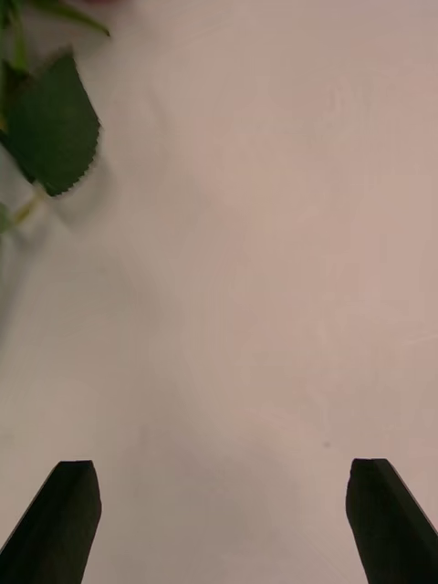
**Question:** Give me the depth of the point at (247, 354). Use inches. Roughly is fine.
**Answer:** The point at (247, 354) lies at roughly 7 inches from the camera.

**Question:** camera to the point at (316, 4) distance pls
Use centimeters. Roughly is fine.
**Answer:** The distance between the lens and the point at (316, 4) is 16 centimeters.

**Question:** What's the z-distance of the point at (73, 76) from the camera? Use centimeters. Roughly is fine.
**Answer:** In camera coordinates, the point at (73, 76) has a depth of 13 centimeters.

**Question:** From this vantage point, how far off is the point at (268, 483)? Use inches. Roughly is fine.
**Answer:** The distance between the lens and the point at (268, 483) is 8 inches.

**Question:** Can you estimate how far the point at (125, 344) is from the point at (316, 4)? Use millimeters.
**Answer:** Taking depth into account, the point at (316, 4) and the point at (125, 344) are 181 millimeters apart.

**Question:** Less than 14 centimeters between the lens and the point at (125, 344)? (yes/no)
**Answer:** No.

